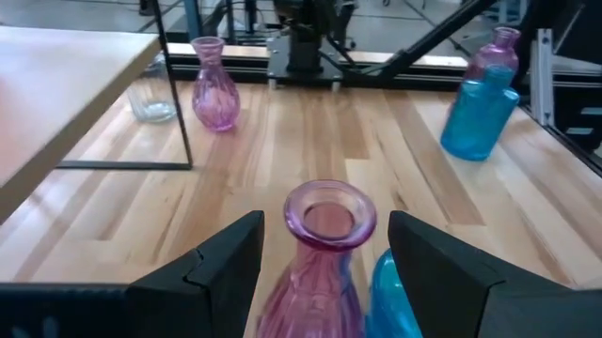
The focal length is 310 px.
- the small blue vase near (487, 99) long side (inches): 5
